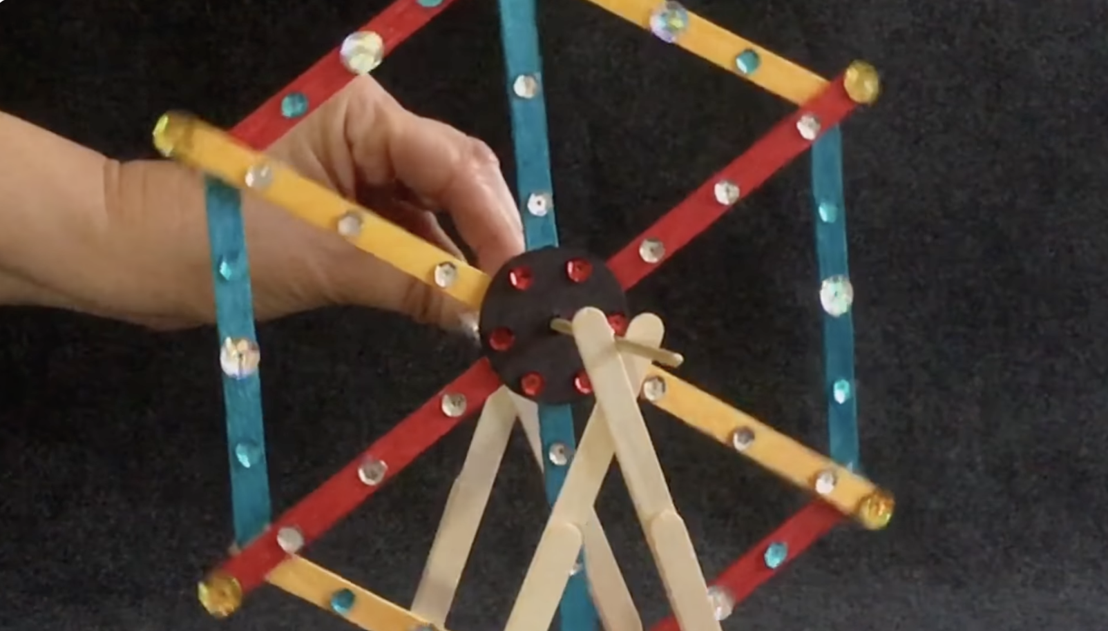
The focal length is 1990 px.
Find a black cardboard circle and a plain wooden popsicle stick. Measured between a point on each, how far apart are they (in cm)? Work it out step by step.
Black cardboard circle: pixel (539, 315), depth: about 51.3 cm
Plain wooden popsicle stick: pixel (465, 509), depth: about 53.9 cm
Offset across the image: about 5.6 cm
Depth offset = 53.9 - 51.3 = 2.6 cm
Straight-line distance = sqrt(offset across the image^2 + depth offset^2) = sqrt(5.6^2 + 2.6^2) = 6.2 cm
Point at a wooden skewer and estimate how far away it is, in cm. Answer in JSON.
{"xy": [628, 346], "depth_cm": 50.4}
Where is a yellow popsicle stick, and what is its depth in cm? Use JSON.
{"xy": [317, 205], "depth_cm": 49.6}
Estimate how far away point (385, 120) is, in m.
0.638
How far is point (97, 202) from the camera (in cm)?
62.4
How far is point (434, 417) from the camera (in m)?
0.518
